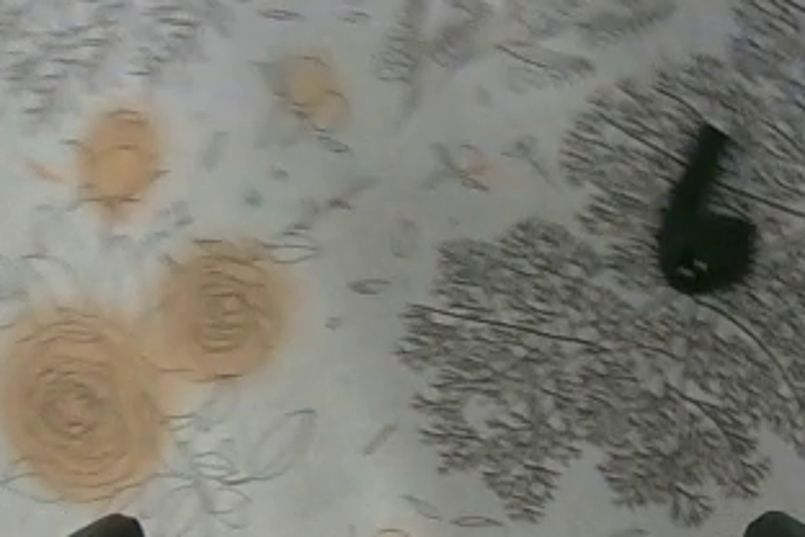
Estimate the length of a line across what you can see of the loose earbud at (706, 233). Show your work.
Actual size ≈ 3.1 cm
Edge pixels: (706, 125), (706, 293)
Size in the image = 293 − 125 = 168 px
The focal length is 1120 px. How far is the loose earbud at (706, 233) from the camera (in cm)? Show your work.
Depth = focal length × actual size ÷ size in the image = 1120 × 3.1 ÷ 168 = 20.7 cm
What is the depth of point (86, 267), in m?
0.245
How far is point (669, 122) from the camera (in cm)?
21.0
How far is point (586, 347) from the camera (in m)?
0.221
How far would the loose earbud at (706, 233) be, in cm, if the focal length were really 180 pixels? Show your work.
Depth = focal length × actual size ÷ size in the image = 180 × 3.1 ÷ 168 = 3.3 cm
